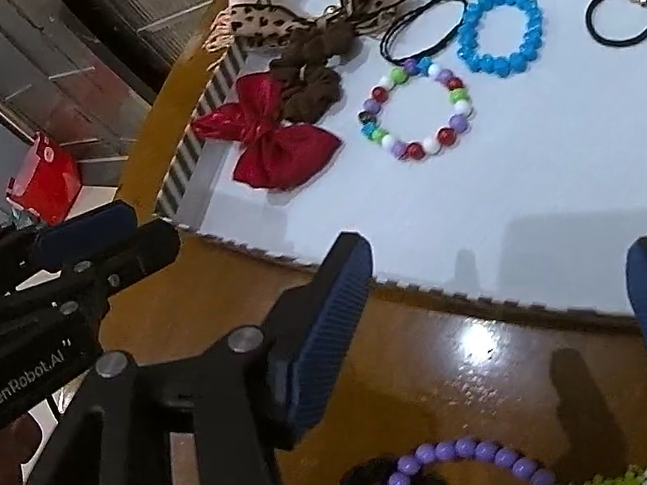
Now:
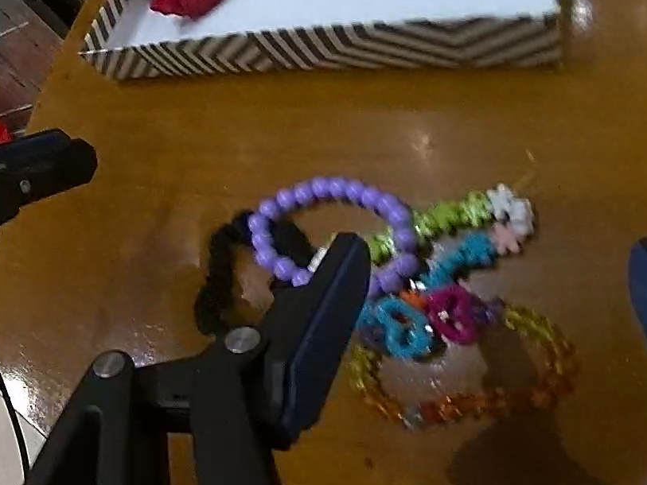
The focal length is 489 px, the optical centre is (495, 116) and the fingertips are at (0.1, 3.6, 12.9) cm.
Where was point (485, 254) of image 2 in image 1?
out of view
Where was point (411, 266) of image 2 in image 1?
out of view
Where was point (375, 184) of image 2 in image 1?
[525, 449]
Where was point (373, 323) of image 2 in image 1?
out of view
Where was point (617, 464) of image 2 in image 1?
out of view
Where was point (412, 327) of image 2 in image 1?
out of view
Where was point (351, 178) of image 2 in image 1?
[502, 444]
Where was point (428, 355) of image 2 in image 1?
out of view
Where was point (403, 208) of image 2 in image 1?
out of view
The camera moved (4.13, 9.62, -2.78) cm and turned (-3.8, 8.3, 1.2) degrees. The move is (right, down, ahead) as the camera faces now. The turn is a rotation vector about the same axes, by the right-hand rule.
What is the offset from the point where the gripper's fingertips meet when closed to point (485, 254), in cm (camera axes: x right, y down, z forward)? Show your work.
Match in image 1: out of view, so can't triangulate
Depth ≈ 17.3 cm
Right of the camera = (x − centre x) × depth / focal length = (485 − 495) × 17.3 / 489 = -0.4 cm
Down from the camera = (y − centre y) × depth / focal length = (254 − 116) × 17.3 / 489 = 4.9 cm
Offset = (right, down, depth) − fingertips = (-0.4, 4.9, 17.3) − (0.1, 3.6, 12.9) = (-0.5, 1.3, 4.4) cm
Between the fingers? no
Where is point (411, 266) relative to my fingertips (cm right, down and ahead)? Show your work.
Match in image 1: out of view, so can't triangulate
Depth ≈ 17.4 cm
Right of the camera ≈ -3.1 cm
Down from the camera ≈ 5.6 cm
Offset = (right, down, depth) − fingertips = (-3.1, 5.6, 17.4) − (0.1, 3.6, 12.9) = (-3.2, 2.0, 4.5) cm
Between the fingers? no
